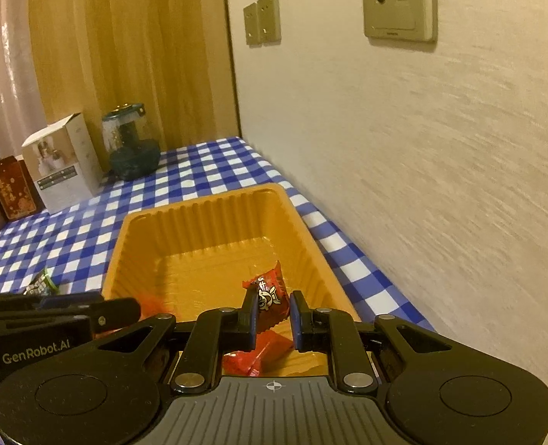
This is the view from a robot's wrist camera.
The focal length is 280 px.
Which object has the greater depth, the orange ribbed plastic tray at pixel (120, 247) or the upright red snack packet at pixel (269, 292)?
the orange ribbed plastic tray
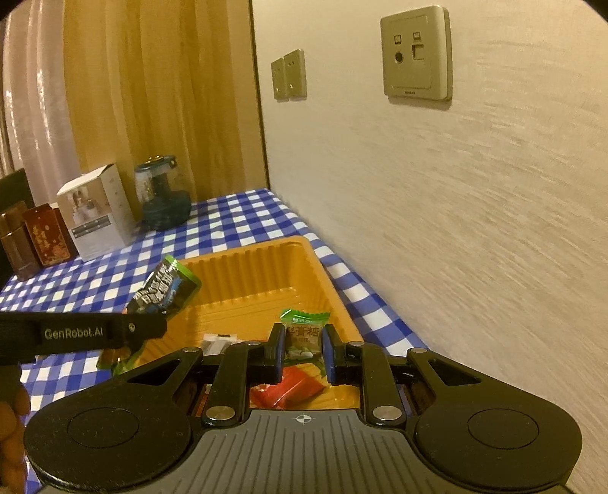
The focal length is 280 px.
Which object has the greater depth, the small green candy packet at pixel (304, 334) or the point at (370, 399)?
the small green candy packet at pixel (304, 334)
